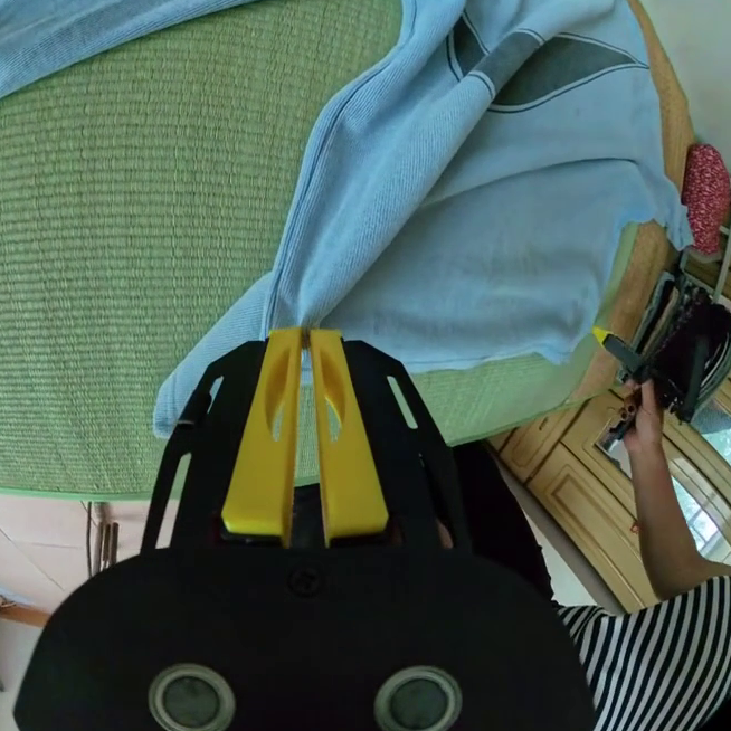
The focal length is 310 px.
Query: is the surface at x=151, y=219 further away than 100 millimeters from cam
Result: Yep
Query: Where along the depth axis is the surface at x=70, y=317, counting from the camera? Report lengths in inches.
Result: 6 inches
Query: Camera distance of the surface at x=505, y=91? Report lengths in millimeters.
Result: 203 millimeters
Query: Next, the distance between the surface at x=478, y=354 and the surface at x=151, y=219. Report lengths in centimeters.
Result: 35 centimeters
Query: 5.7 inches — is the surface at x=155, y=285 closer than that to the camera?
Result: Nope
